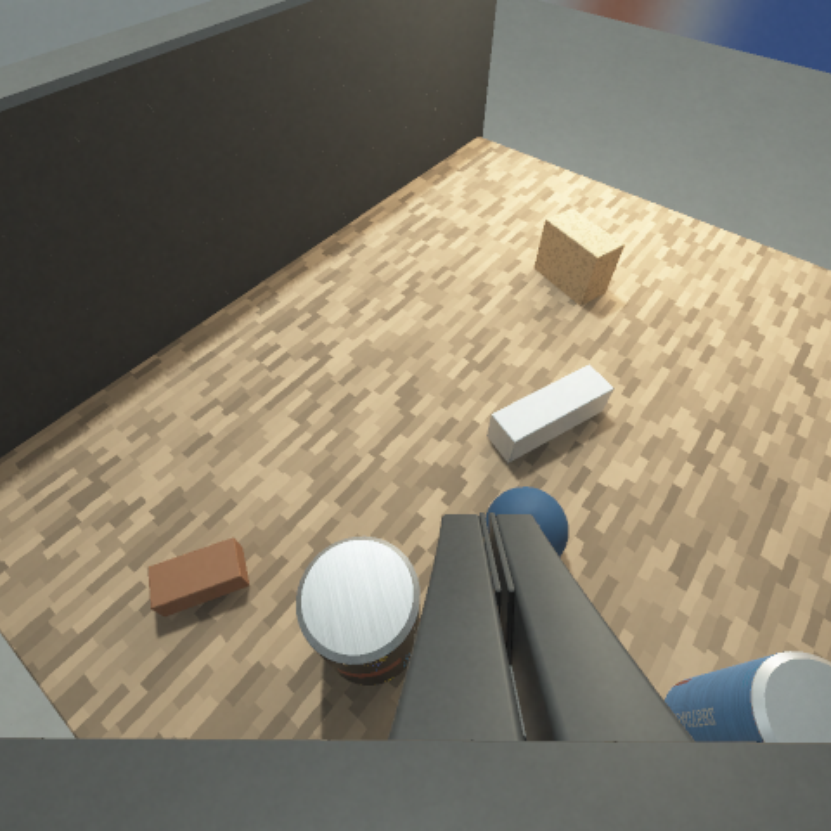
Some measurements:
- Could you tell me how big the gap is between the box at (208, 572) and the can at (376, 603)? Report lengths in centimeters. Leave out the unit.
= 7.0
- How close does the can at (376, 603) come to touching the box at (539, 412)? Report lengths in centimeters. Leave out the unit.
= 15.5
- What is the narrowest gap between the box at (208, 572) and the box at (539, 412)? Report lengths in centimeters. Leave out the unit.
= 24.4
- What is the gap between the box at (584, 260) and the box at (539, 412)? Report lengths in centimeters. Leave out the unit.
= 12.7
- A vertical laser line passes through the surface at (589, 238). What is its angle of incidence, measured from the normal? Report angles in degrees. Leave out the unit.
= 1
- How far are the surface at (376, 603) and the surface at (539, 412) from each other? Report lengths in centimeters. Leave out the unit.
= 24.1
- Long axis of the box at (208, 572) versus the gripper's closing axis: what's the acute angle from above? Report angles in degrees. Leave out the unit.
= 22
